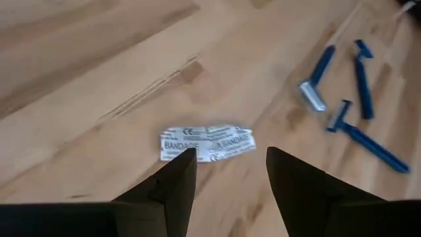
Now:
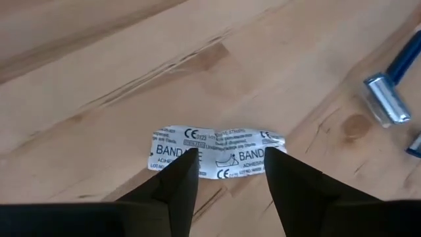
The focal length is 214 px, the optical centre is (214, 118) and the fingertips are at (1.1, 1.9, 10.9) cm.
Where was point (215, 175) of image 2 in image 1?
[209, 158]
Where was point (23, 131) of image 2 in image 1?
[53, 143]
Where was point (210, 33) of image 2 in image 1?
[188, 54]
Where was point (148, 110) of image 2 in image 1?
[152, 117]
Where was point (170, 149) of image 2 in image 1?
[173, 144]
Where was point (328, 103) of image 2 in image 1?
[276, 102]
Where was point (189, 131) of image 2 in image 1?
[186, 130]
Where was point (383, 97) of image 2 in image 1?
[310, 95]
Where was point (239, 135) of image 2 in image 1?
[221, 129]
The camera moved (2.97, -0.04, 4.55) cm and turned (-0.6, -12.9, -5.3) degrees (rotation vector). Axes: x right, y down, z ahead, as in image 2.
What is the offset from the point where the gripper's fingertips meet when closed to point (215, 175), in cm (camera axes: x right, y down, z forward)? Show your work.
In image 1: (209, 158)
Lens distortion: small
With the camera's turn undone = (209, 158) rotated by (0.6, 12.9, 5.3) degrees = (254, 158)
Shift in x = 254 - 215 = 39 px
Pixels from centre = 254 - 214 = 40 px
Depth = (focal length × move right - pixels from centre × move ahead) / shift = (214 × 2.97 - 40 × 4.55) / 39 = (635.58 - 182) / 39 = 453.58 / 39 = 11.6 cm
Right of the camera = (x - centre x) × depth / focal length = (215 - 214) × 11.6 / 214 = 0.1 cm
Down from the camera = (y - centre y) × depth / focal length = (175 - 118) × 11.6 / 214 = 3.1 cm
Offset = (right, down, depth) - fingertips = (0.1, 3.1, 11.6) - (1.1, 1.9, 10.9) = (-1.0, 1.2, 0.7) cm
If I closed now, would that point be between the fingertips? maybe
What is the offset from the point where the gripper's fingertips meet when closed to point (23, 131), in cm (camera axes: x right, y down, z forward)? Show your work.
In image 1: (53, 143)
Lens distortion: small
With the camera's turn undone = (53, 143) rotated by (0.6, 12.9, 5.3) degrees = (117, 127)
Shift in x = 117 - 23 = 94 px
Pixels from centre = 117 - 214 = -97 px
Depth = (focal length × move right - pixels from centre × move ahead) / shift = (214 × 2.97 - (-97) × 4.55) / 94 = (635.58 - (-441.35)) / 94 = 1076.93 / 94 = 11.5 cm
Right of the camera ≈ -10.5 cm
Down from the camera ≈ 0.7 cm
Offset = (right, down, depth) - fingertips = (-10.5, 0.7, 11.5) - (1.1, 1.9, 10.9) = (-11.6, -1.2, 0.6) cm
If I closed now, would that point be between the fingertips? no
